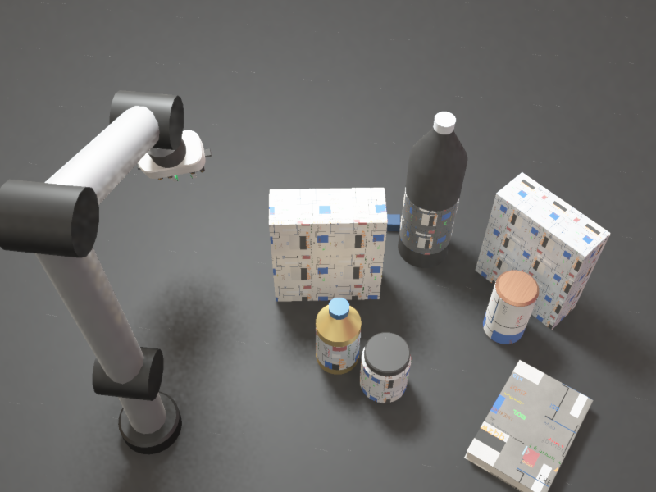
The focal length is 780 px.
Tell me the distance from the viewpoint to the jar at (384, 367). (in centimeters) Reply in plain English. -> About 112.0 cm.
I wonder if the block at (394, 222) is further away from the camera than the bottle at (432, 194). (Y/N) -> Y
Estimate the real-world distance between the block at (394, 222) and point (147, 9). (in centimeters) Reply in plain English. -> Best guess: 82.0 cm.
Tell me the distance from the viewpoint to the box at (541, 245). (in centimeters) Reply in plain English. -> Close to 116.9 cm.
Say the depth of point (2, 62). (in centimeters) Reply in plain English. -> That's 165.7 cm.
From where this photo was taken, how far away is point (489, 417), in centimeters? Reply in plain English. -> Maybe 115.4 cm.
